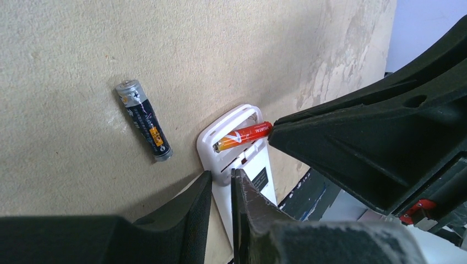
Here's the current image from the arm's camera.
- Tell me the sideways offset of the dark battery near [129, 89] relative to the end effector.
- left by 37 mm
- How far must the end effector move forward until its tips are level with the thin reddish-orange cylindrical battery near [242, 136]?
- ~21 mm
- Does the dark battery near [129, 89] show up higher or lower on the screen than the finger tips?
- higher
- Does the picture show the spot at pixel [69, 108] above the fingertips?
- yes
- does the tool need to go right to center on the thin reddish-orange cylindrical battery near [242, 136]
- yes
